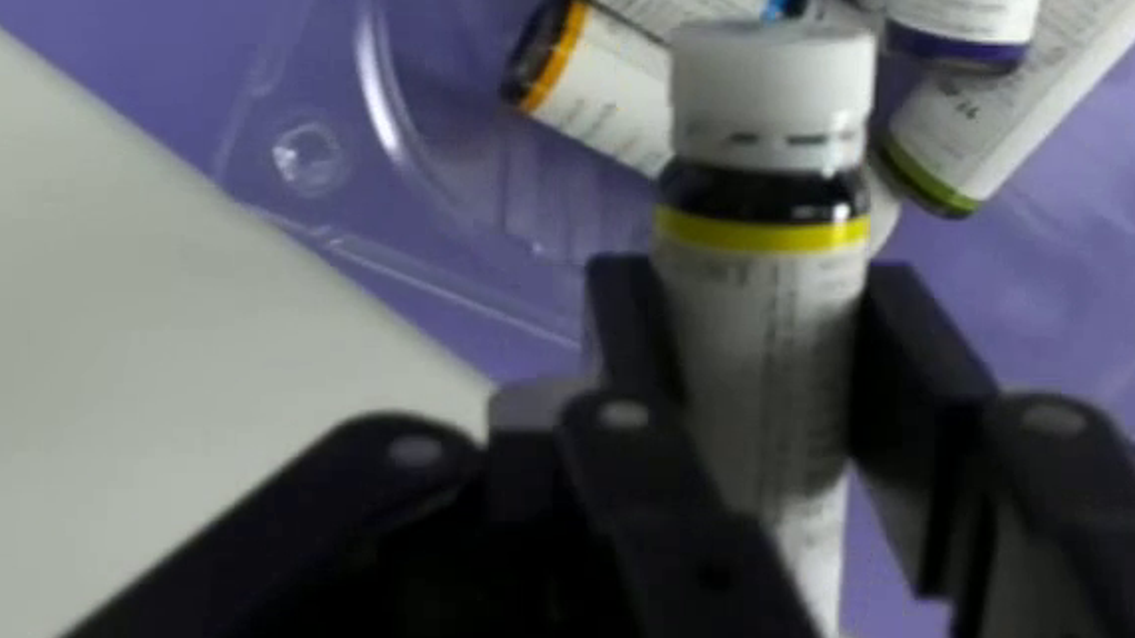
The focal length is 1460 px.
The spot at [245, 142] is 0 mm above the table.
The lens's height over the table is 278 mm.
